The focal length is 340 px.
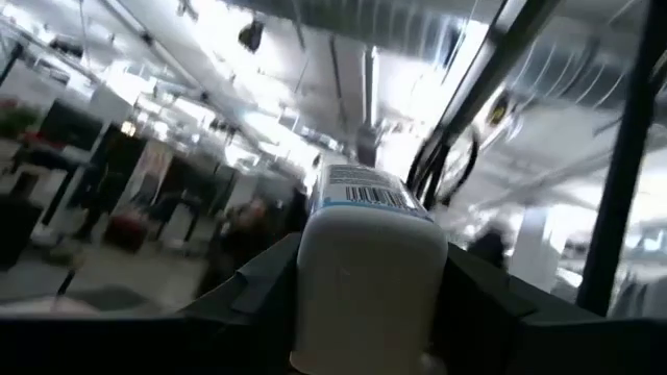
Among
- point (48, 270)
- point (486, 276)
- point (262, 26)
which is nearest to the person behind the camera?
point (486, 276)

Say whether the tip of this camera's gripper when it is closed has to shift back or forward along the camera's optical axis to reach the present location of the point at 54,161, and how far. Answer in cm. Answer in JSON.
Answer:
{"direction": "forward", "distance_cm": 347.7}

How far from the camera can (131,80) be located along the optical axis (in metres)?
4.385

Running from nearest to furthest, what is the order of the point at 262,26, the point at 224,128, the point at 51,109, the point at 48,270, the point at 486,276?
the point at 486,276, the point at 262,26, the point at 48,270, the point at 51,109, the point at 224,128

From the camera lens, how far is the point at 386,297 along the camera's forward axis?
80mm

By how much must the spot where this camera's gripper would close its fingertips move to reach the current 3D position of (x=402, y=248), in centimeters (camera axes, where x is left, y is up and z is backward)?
(-0.5, 0.6, 3.2)

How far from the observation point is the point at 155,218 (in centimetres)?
453.1

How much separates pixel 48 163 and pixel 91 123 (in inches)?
26.32

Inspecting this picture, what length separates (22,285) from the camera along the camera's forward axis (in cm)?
267.7

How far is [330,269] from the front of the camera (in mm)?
78

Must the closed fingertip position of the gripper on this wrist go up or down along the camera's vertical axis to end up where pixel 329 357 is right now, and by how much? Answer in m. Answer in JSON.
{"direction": "down", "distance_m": 0.023}

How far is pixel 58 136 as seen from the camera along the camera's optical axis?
11.878 feet

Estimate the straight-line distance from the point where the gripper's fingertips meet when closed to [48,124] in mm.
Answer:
4660

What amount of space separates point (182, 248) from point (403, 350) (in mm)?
5043

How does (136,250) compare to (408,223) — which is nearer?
(408,223)

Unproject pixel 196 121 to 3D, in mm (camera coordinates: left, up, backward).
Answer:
(2026, 1000, -4898)

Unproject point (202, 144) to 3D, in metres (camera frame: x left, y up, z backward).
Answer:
(1.919, 0.660, -4.862)

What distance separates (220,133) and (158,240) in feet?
5.596

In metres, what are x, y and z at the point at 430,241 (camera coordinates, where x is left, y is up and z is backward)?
(-0.022, -0.012, -0.078)

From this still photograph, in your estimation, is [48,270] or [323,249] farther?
[48,270]

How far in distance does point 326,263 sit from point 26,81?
15.739 feet

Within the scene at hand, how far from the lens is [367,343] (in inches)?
3.26

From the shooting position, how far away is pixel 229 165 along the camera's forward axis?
4891 mm

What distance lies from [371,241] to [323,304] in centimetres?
1.9

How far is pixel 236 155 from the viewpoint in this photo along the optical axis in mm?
4937

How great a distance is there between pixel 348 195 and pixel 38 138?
459.7 cm

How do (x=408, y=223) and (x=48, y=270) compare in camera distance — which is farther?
(x=48, y=270)
